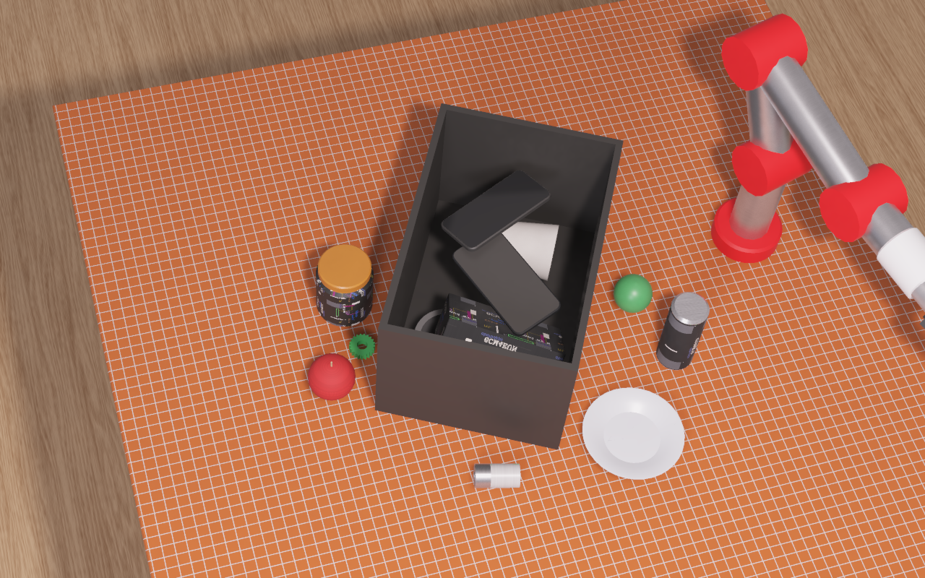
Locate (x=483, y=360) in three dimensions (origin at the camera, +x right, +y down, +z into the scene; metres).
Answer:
(0.026, 0.092, 2.080)

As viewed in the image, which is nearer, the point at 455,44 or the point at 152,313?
the point at 152,313

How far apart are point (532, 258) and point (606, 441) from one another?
0.934 ft

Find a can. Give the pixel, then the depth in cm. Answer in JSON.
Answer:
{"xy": [682, 330], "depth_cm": 222.5}

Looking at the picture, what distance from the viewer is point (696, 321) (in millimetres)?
2208

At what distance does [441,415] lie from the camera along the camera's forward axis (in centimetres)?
222.5

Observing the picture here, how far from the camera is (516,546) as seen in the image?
2158 millimetres

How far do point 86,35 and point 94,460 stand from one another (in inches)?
42.87

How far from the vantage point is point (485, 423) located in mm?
2218

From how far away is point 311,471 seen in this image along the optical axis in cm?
219.7

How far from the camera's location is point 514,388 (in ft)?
6.963

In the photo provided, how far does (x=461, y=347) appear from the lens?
6.769ft

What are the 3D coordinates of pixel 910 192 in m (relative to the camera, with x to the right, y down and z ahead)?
(1.005, -0.216, 3.636)

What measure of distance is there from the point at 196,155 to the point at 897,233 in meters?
1.045

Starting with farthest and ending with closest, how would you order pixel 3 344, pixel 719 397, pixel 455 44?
pixel 3 344 → pixel 455 44 → pixel 719 397

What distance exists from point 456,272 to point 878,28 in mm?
1915

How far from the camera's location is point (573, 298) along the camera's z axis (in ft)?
7.774

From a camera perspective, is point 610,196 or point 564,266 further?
point 564,266

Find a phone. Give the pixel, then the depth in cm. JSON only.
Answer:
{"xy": [508, 285], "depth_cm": 220.2}
